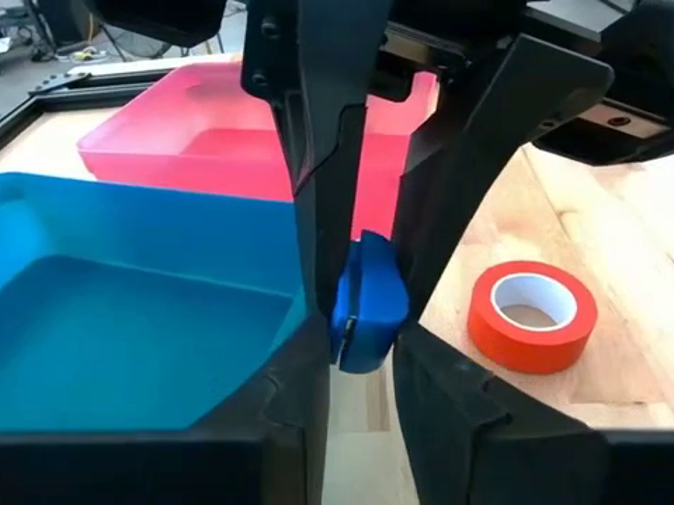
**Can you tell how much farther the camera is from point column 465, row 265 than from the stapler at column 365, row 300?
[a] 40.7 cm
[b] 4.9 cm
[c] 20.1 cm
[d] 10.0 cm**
c

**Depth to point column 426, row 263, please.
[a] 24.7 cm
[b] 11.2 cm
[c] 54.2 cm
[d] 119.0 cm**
b

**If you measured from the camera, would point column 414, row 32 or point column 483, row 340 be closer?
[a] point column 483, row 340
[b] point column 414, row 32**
b

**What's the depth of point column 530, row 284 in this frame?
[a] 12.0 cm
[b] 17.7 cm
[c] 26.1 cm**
c

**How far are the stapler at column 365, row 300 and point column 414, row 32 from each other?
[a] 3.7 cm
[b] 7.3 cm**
b

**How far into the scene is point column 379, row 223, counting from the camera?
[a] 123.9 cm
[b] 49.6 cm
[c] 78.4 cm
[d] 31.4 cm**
d

